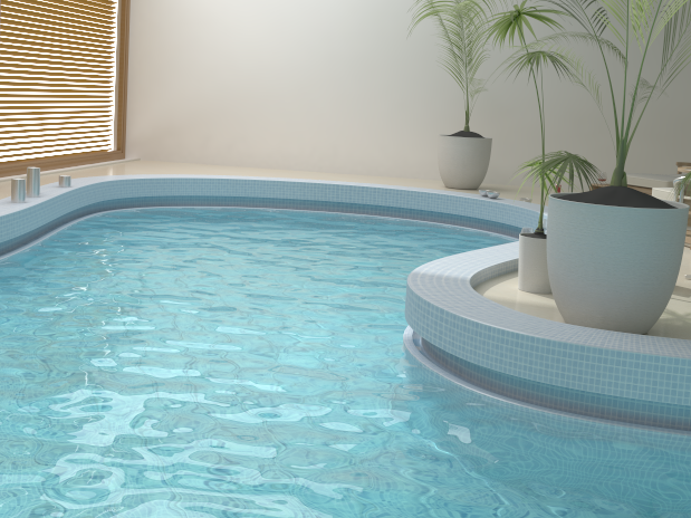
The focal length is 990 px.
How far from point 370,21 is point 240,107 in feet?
7.04

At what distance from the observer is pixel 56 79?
1220 cm

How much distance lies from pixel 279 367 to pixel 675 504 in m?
1.99

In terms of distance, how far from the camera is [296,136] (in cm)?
1365

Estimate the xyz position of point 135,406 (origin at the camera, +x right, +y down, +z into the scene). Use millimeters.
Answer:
(-891, 628, 4180)

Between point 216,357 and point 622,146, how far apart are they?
7.46 ft

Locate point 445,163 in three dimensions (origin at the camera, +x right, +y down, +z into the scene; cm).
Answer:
(123, -118, 1226)

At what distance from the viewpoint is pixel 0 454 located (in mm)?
3544

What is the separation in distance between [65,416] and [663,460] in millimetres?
2382

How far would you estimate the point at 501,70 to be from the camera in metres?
13.1

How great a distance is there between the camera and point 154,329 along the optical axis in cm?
549

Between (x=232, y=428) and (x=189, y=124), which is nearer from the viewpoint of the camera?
(x=232, y=428)

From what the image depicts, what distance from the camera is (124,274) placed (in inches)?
276

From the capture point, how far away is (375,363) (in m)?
5.14

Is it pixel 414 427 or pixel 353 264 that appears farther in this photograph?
pixel 353 264

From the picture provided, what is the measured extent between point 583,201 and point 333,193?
6442mm

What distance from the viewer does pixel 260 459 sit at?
371 centimetres

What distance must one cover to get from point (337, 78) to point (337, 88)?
136 millimetres

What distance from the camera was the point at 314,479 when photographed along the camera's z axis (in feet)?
11.7

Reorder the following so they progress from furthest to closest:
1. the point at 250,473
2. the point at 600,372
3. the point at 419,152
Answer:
the point at 419,152
the point at 600,372
the point at 250,473

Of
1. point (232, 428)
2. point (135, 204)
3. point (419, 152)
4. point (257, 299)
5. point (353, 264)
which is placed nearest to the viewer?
point (232, 428)

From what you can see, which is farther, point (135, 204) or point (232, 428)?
point (135, 204)

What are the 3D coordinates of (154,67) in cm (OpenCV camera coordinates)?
(-271, -273, 1382)
